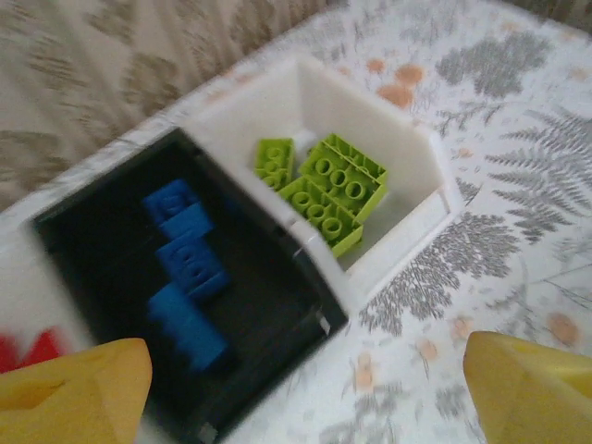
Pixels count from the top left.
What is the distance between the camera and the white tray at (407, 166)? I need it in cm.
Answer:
Estimated at 27.2 centimeters.
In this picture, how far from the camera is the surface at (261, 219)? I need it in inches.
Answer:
I'd estimate 8.6 inches.
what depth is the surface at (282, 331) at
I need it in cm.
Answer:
Approximately 21.7 centimeters.
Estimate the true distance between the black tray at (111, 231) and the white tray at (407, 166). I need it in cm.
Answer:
It comes to 23.0 centimeters.
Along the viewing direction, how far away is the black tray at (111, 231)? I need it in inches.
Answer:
10.7 inches from the camera.
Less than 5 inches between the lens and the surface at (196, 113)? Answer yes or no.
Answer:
No
